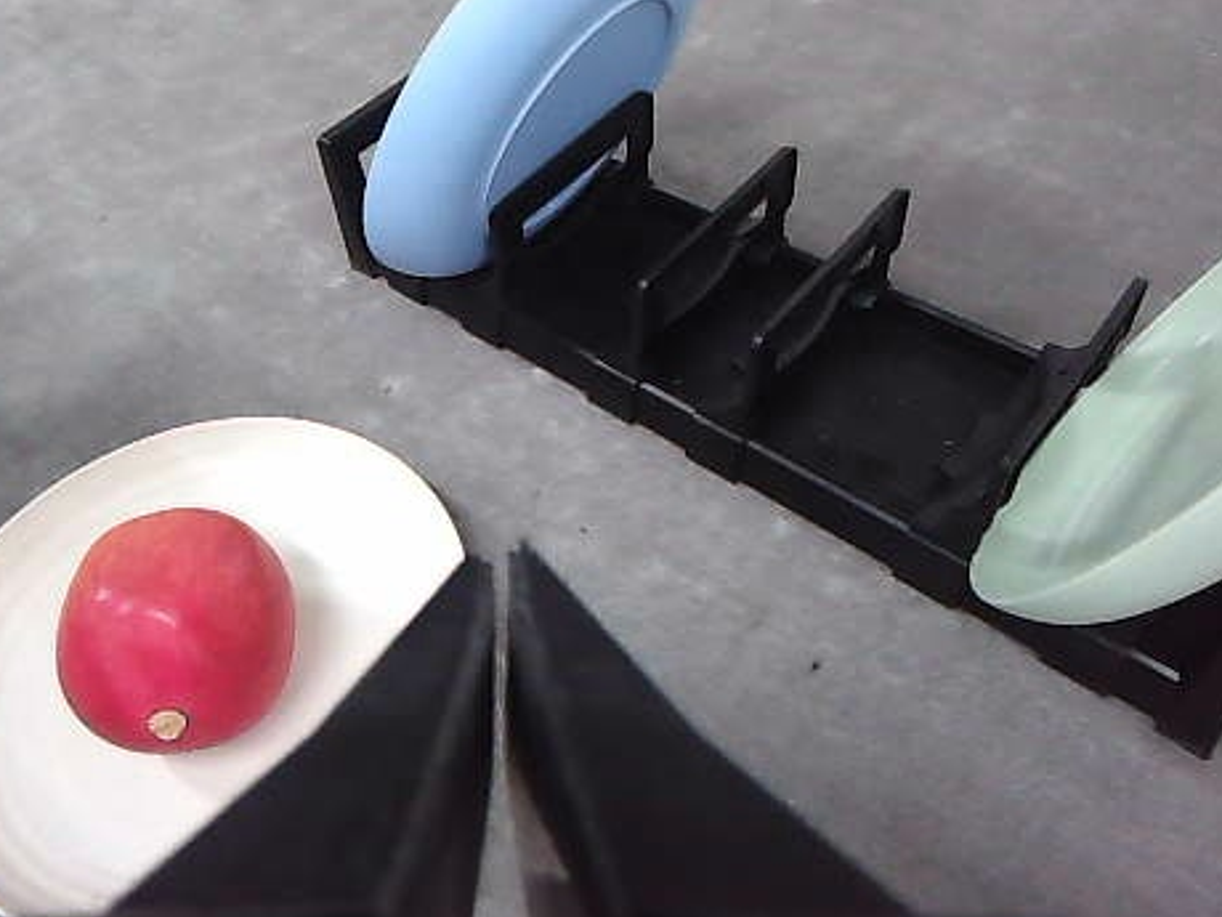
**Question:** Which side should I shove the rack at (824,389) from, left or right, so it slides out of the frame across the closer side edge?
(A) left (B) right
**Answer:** (A)

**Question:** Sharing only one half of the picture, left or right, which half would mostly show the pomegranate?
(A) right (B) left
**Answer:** (B)

